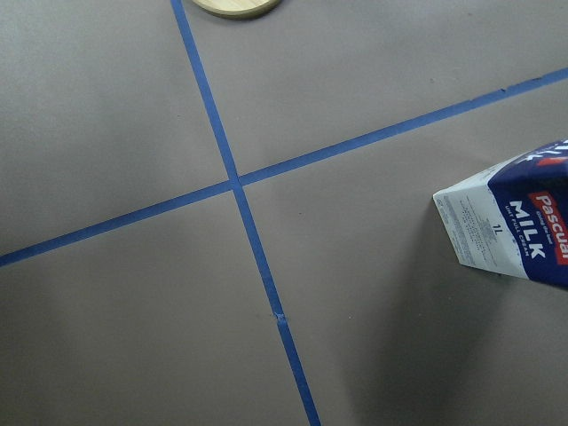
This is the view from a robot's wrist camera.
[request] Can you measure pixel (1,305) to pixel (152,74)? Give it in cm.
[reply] Around 26.6 cm
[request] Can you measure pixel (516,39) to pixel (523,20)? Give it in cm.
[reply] Around 1.9 cm
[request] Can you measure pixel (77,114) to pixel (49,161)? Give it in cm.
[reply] Around 5.2 cm
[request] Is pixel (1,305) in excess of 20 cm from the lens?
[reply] Yes
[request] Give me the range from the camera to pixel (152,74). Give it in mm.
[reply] Around 395 mm
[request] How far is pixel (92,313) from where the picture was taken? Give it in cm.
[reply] Around 39.4 cm
